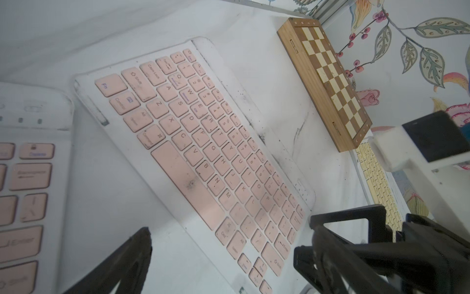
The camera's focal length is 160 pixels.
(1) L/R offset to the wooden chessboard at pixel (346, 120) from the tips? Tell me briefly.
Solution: For the wooden chessboard at pixel (346, 120): 19.9 centimetres right.
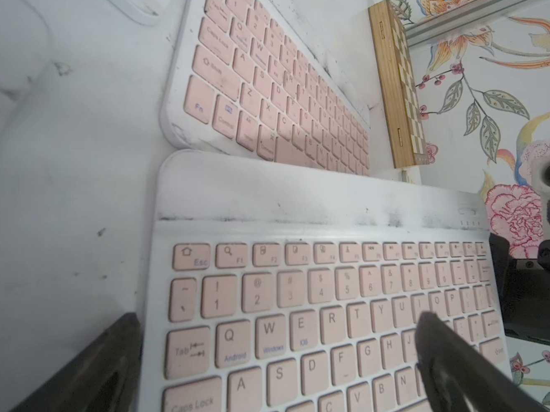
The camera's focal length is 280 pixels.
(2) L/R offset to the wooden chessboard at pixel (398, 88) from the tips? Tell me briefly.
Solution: For the wooden chessboard at pixel (398, 88): 17.5 centimetres right.
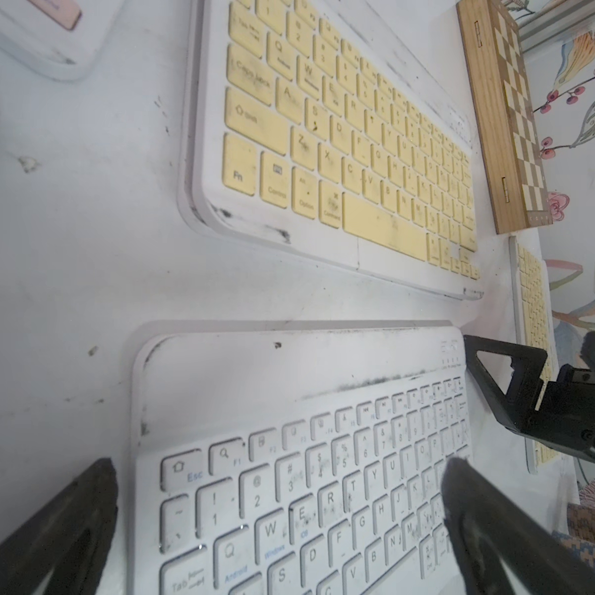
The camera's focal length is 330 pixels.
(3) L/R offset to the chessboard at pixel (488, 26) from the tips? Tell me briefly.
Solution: For the chessboard at pixel (488, 26): 21.4 centimetres right.
